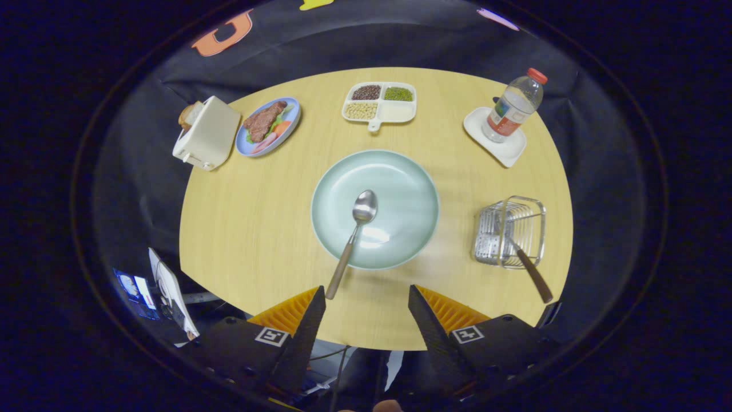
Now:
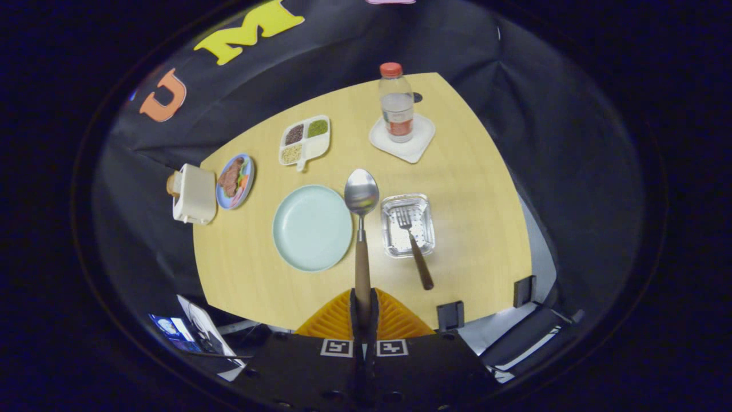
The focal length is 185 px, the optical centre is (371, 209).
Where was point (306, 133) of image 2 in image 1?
[384, 95]
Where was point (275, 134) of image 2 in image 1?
[337, 87]
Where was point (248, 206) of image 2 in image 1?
[277, 157]
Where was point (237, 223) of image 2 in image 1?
[253, 175]
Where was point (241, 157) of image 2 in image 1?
[285, 100]
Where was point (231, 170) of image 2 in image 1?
[268, 111]
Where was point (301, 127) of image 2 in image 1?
[376, 87]
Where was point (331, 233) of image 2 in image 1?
[399, 221]
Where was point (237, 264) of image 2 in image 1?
[234, 231]
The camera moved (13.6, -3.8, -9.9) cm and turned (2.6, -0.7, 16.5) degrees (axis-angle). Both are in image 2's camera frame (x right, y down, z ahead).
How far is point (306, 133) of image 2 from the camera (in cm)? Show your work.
Same point in image 1: (384, 95)
Lens distortion: too large to triangulate
Depth ~ 46.0 cm
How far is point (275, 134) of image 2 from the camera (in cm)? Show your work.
Same point in image 1: (337, 87)
Lens distortion: too large to triangulate
Depth ~ 51.0 cm
